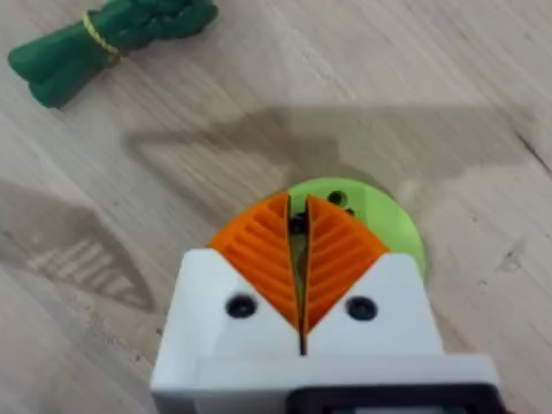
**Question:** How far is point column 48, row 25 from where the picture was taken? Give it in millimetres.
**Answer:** roughly 212mm

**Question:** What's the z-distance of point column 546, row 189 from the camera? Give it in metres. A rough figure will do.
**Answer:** roughly 0.21m

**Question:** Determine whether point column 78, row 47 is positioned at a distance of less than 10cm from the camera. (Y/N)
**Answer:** N

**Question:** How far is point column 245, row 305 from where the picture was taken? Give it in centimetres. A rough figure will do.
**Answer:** roughly 15cm

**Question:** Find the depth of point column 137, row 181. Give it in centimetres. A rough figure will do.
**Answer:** roughly 22cm

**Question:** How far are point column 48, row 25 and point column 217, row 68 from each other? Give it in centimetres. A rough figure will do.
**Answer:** roughly 9cm

